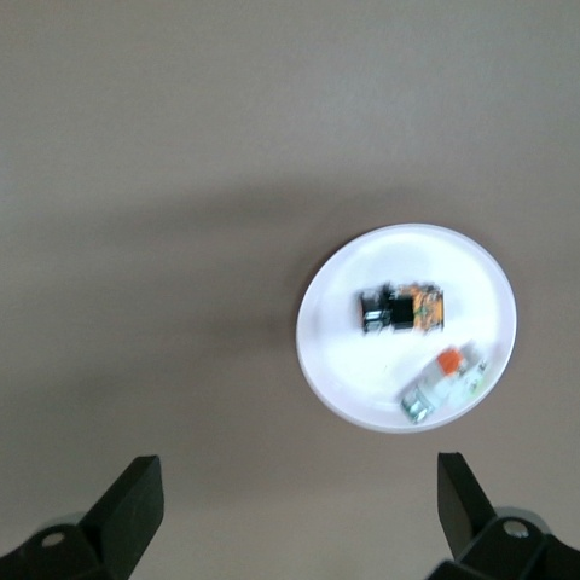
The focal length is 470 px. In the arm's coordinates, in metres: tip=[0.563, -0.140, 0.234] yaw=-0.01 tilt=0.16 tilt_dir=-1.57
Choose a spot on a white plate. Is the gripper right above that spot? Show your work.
White plate: at (352, 363)
Going straight down, the gripper lands at: (313, 288)
Error right in the image: about 0.032 m
Error up in the image: about -0.072 m
Image right, in the arm's axes = (cos(yaw), sin(yaw)) = (cos(-0.01), sin(-0.01)) = (1.000, -0.010)
Image up, in the arm's axes = (-sin(yaw), cos(yaw)) = (0.010, 1.000)
Move = error right * image right + error up * image up = 0.032 * (1.000, -0.010) + (-0.072) * (0.010, 1.000) = (0.031, -0.072) m
New position = tip + move = (0.563, -0.140) + (0.031, -0.072) = (0.594, -0.212) m
Length of the move = sqrt(0.031^2 + (-0.072)^2) = 0.078 m
Lined up (within 0.02 m)? 0.078 >= 0.02, so no
